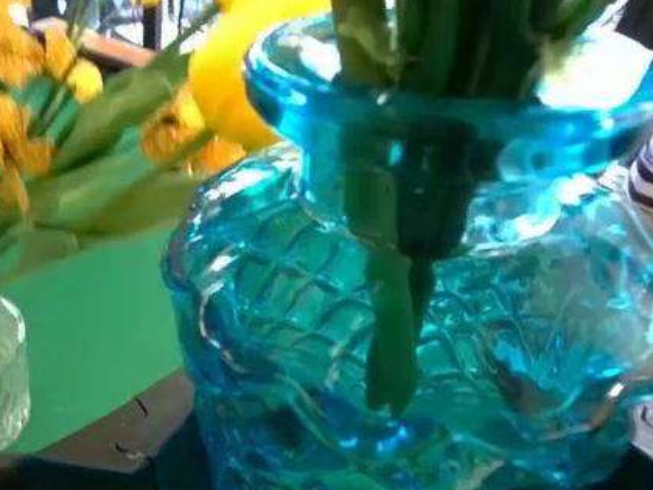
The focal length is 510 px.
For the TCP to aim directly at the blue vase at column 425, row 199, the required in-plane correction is 0.3cm right and 4.4cm up.
